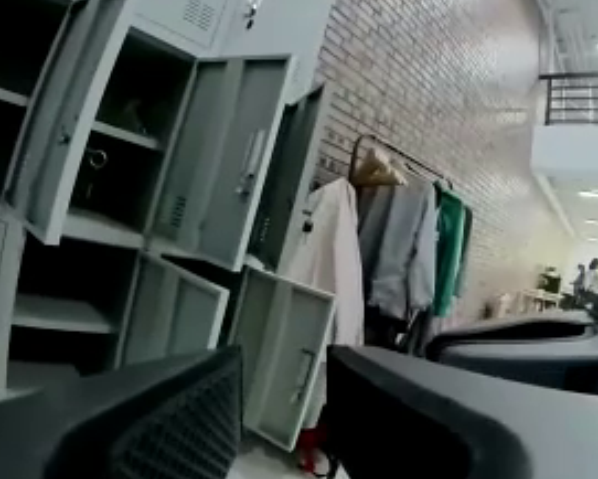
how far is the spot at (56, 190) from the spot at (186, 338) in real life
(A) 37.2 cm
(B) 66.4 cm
A
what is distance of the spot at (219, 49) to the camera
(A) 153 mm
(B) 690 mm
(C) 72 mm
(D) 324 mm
B
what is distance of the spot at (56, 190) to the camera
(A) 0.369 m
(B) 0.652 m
A
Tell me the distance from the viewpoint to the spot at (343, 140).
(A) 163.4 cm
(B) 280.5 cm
A
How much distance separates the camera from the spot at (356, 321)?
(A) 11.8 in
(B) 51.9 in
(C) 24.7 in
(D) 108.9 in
B
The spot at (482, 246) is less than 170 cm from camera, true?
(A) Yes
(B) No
B
